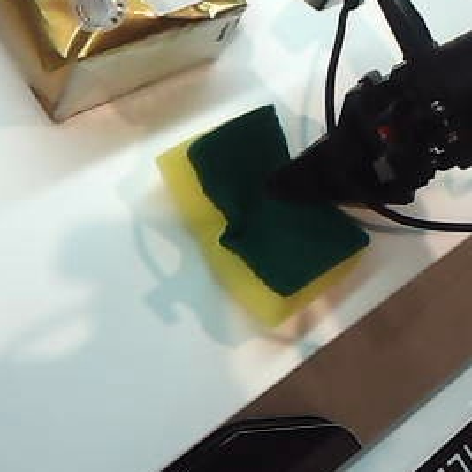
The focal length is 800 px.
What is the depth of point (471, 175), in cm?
49.8
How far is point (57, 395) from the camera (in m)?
0.352
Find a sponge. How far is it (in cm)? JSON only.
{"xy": [274, 251], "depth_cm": 40.4}
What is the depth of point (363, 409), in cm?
114.3
